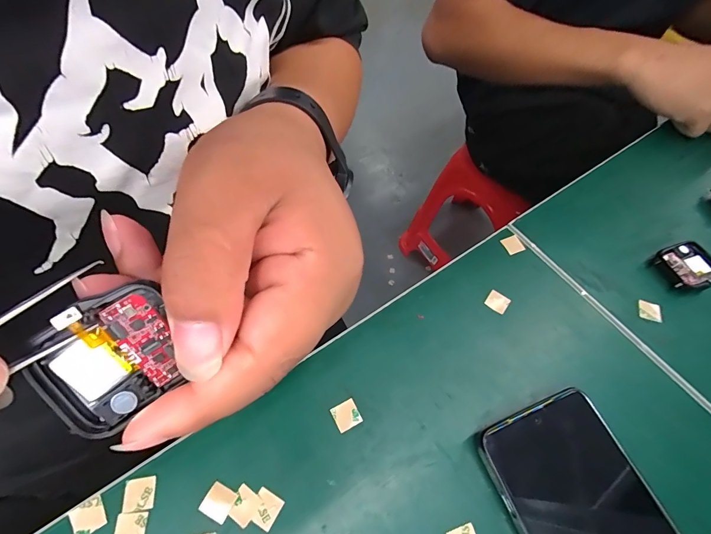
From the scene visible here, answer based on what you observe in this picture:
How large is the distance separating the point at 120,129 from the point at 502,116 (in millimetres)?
599

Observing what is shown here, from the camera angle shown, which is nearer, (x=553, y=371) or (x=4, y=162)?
(x=4, y=162)

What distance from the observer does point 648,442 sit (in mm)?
227

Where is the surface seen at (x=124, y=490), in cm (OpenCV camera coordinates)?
(-12.4, 12.0, 19.7)

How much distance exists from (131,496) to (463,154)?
2.617 feet

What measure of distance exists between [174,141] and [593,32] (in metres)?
0.451

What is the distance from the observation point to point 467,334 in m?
0.259

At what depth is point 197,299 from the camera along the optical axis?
0.104 metres

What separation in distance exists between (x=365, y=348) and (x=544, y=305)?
0.458 feet

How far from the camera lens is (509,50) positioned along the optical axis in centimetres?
47.9

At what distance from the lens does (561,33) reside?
0.421m

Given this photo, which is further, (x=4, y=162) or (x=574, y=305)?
(x=574, y=305)

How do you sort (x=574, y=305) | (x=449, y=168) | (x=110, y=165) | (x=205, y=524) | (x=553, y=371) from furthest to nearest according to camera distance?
(x=449, y=168)
(x=574, y=305)
(x=553, y=371)
(x=205, y=524)
(x=110, y=165)

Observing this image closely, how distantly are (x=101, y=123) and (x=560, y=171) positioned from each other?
0.546 meters

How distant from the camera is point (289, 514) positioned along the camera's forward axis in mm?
196

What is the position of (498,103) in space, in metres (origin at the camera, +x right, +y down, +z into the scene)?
(0.237, -0.272, 0.608)

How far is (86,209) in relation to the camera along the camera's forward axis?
16.3 centimetres

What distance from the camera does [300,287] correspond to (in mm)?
115

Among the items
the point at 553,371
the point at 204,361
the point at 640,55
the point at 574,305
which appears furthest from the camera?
the point at 640,55

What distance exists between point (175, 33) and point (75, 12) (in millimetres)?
33

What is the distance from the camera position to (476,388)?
239mm

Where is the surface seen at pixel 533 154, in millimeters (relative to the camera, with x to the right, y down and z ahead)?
(272, -172, 558)

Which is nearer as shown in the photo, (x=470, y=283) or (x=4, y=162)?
(x=4, y=162)
